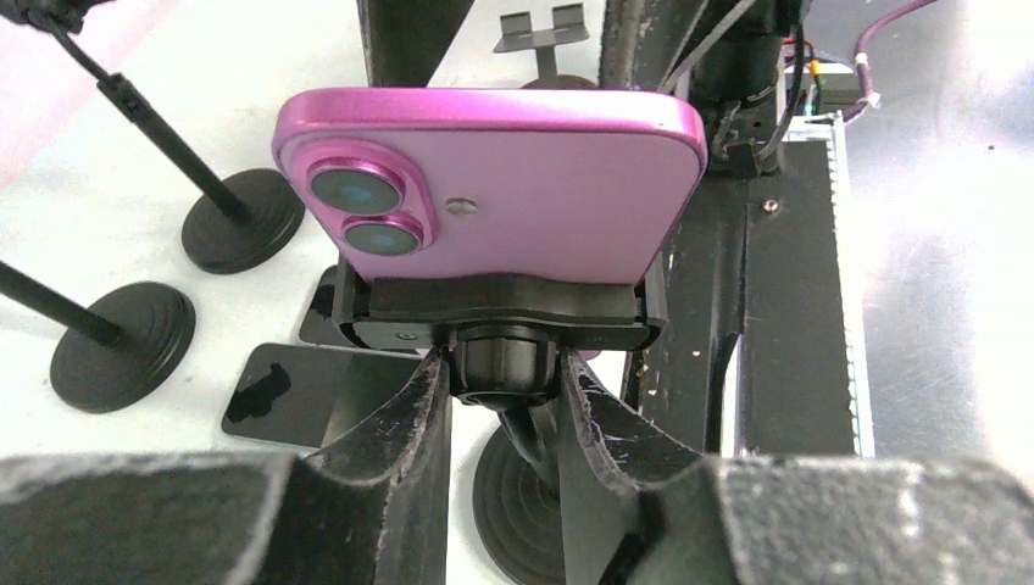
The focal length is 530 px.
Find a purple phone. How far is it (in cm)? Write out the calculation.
Location: (457, 182)
Opposite edges: (291, 183), (693, 188)
Span in the image = √((693 - 291)² + (188 - 183)²) = 402 px
Real span ≈ 6.8 cm
Depth = focal length × real span / span in the image = 530 × 6.8 / 402 = 9.0 cm
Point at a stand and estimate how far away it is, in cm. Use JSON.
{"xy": [123, 344], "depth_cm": 40.9}
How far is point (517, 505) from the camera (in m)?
0.298
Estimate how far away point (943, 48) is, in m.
0.431
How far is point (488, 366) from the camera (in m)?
0.120
